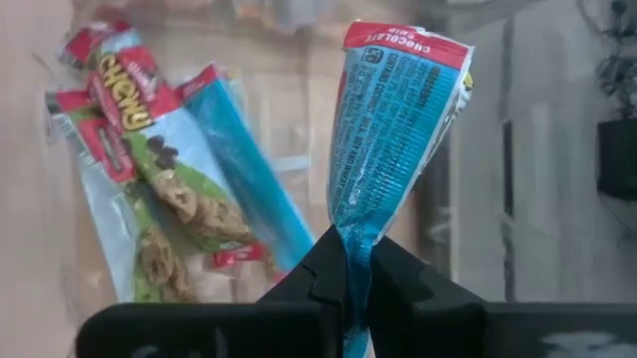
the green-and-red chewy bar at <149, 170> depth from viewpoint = 5.8 in
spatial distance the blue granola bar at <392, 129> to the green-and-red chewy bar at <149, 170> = 4.6 in
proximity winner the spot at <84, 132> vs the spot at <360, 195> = The spot at <360, 195>
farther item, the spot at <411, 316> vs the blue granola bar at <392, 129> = The blue granola bar at <392, 129>
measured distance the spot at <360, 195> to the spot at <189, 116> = 4.3 in
